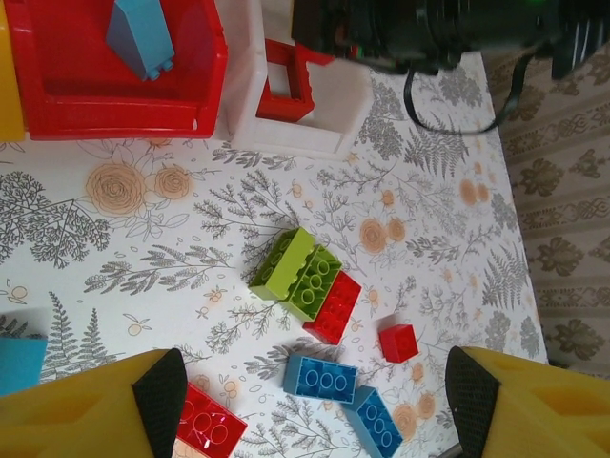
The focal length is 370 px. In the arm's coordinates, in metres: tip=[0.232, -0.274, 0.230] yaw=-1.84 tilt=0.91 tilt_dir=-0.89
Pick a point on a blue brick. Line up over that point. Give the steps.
Blue brick: at (312, 377)
Going straight down, the gripper lands at: (135, 340)
Error right in the image: about 0.142 m
Error up in the image: about -0.036 m
Image right, in the arm's axes = (cos(yaw), sin(yaw)) = (cos(-1.84), sin(-1.84)) = (-0.266, -0.964)
Image up, in the arm's axes = (-sin(yaw), cos(yaw)) = (0.964, -0.266)
Move = error right * image right + error up * image up = 0.142 * (-0.266, -0.964) + (-0.036) * (0.964, -0.266) = (-0.072, -0.127) m
Target = tip + move = (0.232, -0.274) + (-0.072, -0.127) = (0.160, -0.401) m
Distance to move = sqrt((-0.072)^2 + (-0.127)^2) = 0.146 m
Lined up to begin with (within 0.02 m)? 0.146 >= 0.02, so no
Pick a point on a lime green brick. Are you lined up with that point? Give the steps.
Lime green brick: at (278, 272)
Going straight down, the gripper lands at: (135, 340)
Error right in the image: about 0.098 m
Error up in the image: about 0.051 m
Image right, in the arm's axes = (cos(yaw), sin(yaw)) = (cos(-1.84), sin(-1.84)) = (-0.266, -0.964)
Image up, in the arm's axes = (-sin(yaw), cos(yaw)) = (0.964, -0.266)
Move = error right * image right + error up * image up = 0.098 * (-0.266, -0.964) + 0.051 * (0.964, -0.266) = (0.023, -0.108) m
Target = tip + move = (0.232, -0.274) + (0.023, -0.108) = (0.255, -0.382) m
Distance to move = sqrt(0.023^2 + (-0.108)^2) = 0.110 m
Lined up (within 0.02 m)? 0.110 >= 0.02, so no
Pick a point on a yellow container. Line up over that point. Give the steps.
Yellow container: at (11, 114)
Going straight down, the gripper lands at: (135, 340)
Error right in the image: about -0.086 m
Error up in the image: about 0.128 m
Image right, in the arm's axes = (cos(yaw), sin(yaw)) = (cos(-1.84), sin(-1.84)) = (-0.266, -0.964)
Image up, in the arm's axes = (-sin(yaw), cos(yaw)) = (0.964, -0.266)
Move = error right * image right + error up * image up = -0.086 * (-0.266, -0.964) + 0.128 * (0.964, -0.266) = (0.146, 0.049) m
Target = tip + move = (0.232, -0.274) + (0.146, 0.049) = (0.378, -0.225) m
Distance to move = sqrt(0.146^2 + 0.049^2) = 0.154 m
Lined up to begin with (within 0.02 m)? 0.154 >= 0.02, so no
